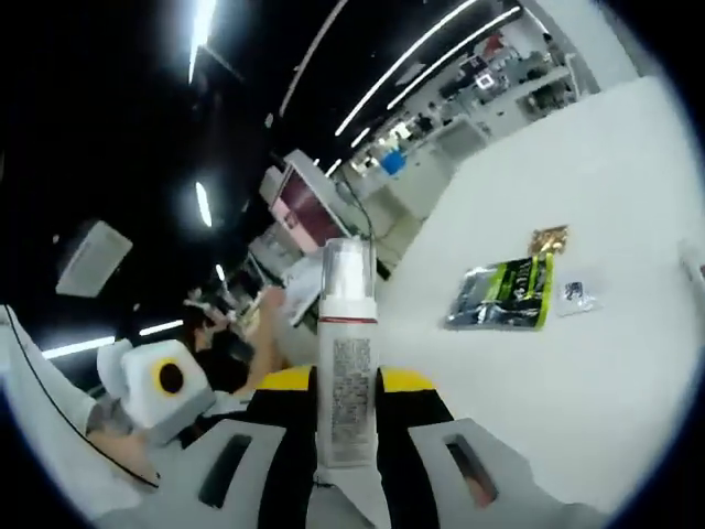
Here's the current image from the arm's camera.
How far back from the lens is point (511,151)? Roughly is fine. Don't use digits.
Twenty-three inches.
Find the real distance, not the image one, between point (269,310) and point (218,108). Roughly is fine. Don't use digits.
Twenty-three inches.
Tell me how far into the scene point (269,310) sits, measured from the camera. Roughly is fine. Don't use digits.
Twenty-seven inches.
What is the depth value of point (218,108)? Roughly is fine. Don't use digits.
Sixteen inches.
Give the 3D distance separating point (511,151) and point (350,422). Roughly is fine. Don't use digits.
Thirty-four inches.
